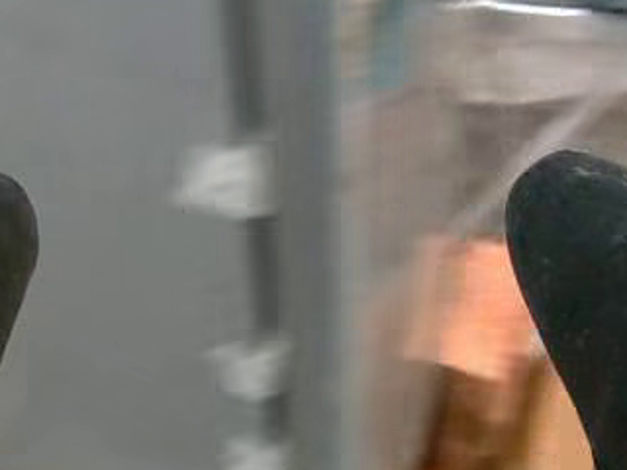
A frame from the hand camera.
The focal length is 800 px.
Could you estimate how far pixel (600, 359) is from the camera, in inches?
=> 3.4 in
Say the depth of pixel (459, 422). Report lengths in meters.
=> 0.924 m
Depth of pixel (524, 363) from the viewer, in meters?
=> 1.001 m
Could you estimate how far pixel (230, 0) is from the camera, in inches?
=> 11.2 in
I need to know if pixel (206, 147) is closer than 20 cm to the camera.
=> nope
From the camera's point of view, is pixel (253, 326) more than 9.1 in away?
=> yep
